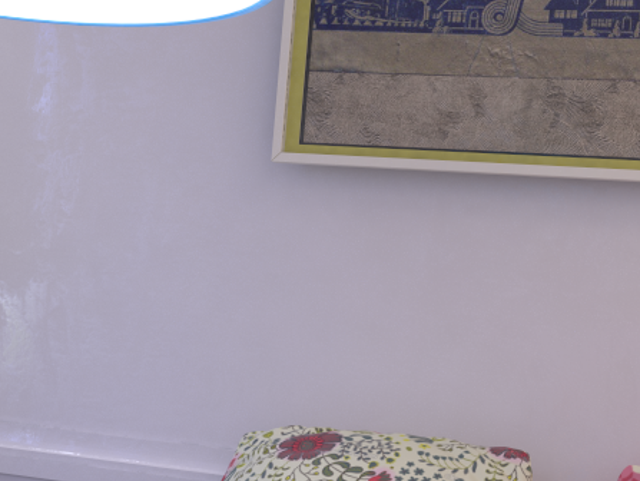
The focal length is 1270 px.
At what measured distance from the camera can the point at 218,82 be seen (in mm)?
2592

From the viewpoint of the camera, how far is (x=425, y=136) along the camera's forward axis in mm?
2379

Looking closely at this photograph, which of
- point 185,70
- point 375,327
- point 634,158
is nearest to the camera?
point 634,158

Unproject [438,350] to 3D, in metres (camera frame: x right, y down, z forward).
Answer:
(0.23, 0.21, 2.40)

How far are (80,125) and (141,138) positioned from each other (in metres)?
0.14

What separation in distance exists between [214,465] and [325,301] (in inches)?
15.8

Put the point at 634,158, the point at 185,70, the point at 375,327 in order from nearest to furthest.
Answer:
the point at 634,158
the point at 375,327
the point at 185,70

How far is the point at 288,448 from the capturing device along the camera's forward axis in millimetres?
2246

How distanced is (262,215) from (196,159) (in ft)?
0.60

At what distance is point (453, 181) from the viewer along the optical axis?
2.42 meters

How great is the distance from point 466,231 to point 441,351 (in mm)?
233

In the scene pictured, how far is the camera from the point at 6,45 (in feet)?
9.03

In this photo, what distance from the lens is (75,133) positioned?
269 cm

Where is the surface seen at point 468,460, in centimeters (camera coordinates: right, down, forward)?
(26, 38, 217)

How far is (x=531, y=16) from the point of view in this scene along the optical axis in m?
2.33

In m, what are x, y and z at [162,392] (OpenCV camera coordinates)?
(-0.32, 0.31, 2.58)

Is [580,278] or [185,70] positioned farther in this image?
[185,70]

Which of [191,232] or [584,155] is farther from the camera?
[191,232]

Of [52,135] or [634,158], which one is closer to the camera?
[634,158]

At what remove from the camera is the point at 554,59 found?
2314 millimetres

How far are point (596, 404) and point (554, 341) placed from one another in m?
0.14

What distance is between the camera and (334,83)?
2.45m

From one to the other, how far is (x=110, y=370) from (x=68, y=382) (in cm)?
10
